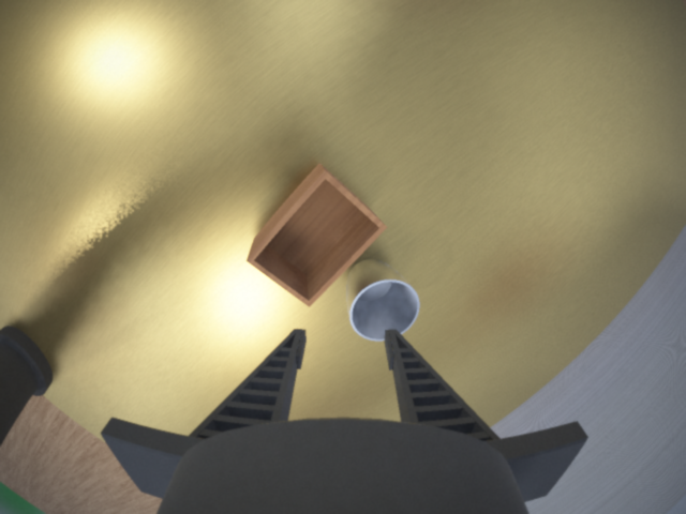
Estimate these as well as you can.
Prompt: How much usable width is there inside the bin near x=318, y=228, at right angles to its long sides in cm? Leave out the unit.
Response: 4

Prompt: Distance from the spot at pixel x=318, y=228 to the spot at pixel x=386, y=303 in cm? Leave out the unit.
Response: 8

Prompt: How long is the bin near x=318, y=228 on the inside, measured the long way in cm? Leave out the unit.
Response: 6

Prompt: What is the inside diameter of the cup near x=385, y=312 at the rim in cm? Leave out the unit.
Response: 4

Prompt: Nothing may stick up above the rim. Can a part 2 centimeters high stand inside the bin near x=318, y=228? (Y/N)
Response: Y

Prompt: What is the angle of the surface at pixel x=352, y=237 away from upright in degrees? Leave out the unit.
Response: 0

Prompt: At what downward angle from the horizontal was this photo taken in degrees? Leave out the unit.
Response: 66

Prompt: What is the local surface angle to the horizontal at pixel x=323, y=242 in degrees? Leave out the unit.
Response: 0

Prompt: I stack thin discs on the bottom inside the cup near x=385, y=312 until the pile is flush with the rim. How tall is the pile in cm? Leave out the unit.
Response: 4

